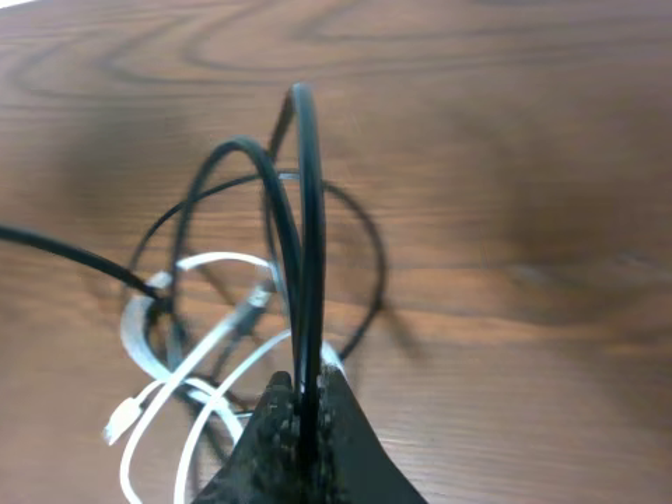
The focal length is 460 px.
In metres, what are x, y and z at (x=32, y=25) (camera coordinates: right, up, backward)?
(-0.321, 0.240, -0.449)

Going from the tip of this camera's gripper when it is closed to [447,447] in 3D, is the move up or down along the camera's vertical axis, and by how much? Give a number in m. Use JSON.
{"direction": "down", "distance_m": 0.075}

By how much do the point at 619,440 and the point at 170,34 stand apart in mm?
447

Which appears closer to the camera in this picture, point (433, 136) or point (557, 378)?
point (557, 378)

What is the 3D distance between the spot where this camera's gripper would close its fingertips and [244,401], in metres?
0.21

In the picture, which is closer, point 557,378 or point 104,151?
point 557,378

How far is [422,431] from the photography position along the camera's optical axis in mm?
266

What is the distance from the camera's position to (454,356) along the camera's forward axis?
0.27m

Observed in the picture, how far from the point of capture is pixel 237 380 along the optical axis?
0.29m

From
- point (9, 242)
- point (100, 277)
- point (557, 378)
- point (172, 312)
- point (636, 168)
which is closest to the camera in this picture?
point (557, 378)

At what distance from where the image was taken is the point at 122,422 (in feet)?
0.99

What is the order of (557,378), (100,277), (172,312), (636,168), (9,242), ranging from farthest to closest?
(9,242) > (100,277) > (172,312) > (636,168) > (557,378)

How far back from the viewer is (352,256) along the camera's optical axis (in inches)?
11.99

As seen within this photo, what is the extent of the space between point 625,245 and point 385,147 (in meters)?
0.16

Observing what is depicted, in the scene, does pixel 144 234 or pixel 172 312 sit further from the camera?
pixel 144 234

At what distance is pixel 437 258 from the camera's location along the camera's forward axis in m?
0.29

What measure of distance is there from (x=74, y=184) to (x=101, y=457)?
8.82 inches

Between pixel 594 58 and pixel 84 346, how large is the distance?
0.41m

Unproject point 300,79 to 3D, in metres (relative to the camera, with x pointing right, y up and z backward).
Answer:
(-0.029, 0.136, -0.355)

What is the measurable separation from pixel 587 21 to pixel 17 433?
0.50 m

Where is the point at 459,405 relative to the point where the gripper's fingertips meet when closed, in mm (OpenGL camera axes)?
(79, -53, -171)

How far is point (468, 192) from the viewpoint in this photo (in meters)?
0.30

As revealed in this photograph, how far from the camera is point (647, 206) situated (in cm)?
27.8

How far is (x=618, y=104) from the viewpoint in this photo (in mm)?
298

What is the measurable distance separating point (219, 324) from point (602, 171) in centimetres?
26.2

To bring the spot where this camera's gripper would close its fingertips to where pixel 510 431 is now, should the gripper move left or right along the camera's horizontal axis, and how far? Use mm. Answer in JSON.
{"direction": "right", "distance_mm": 104}

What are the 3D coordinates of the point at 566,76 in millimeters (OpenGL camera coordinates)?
(151, 116, -310)
